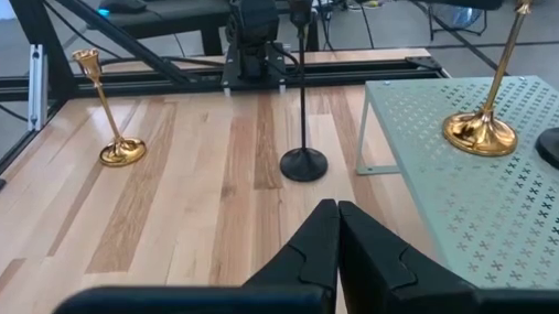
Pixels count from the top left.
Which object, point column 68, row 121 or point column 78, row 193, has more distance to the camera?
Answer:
Point column 68, row 121.
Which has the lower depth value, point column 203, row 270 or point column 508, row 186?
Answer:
Point column 508, row 186.
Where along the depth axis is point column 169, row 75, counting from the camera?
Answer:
Roughly 69 centimetres.
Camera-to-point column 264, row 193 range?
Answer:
Roughly 47 centimetres.
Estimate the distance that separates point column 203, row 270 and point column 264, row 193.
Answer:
Roughly 13 centimetres.
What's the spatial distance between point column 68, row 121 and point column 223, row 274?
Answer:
Roughly 44 centimetres.
